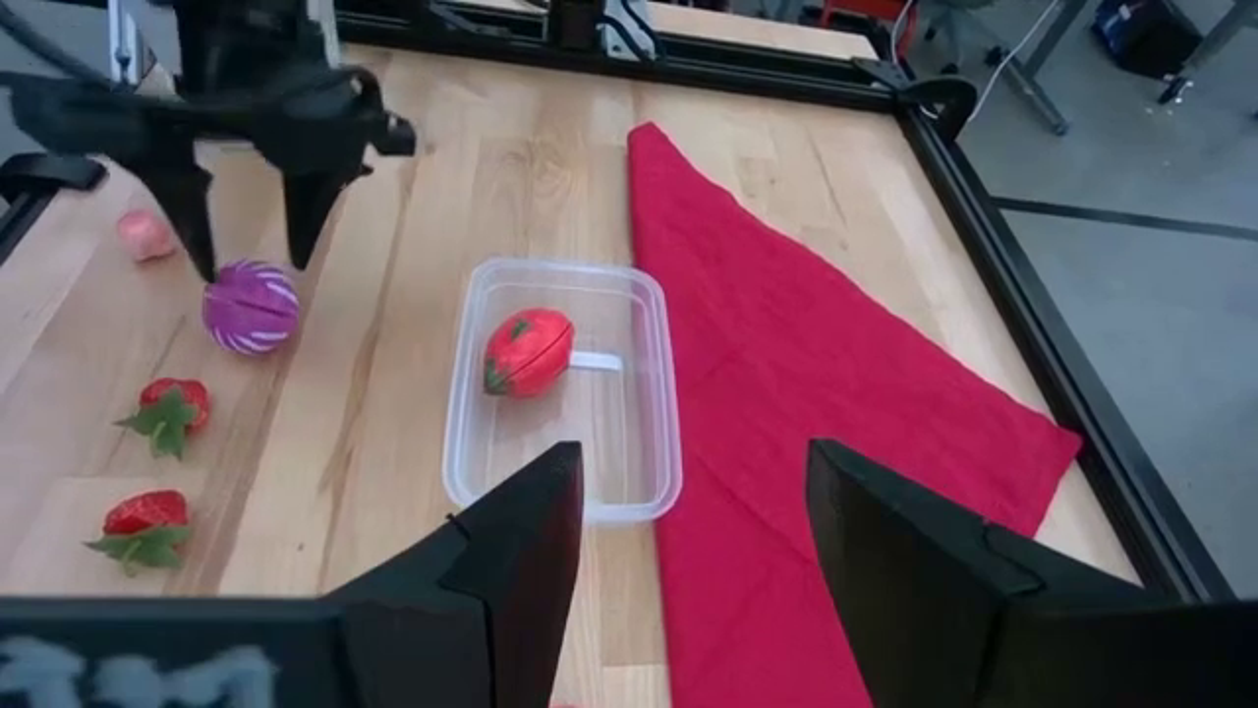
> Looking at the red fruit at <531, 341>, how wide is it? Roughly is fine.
Approximately 50 mm
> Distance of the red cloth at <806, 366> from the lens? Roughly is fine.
Approximately 456 mm
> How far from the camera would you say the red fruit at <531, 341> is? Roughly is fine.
Approximately 370 mm
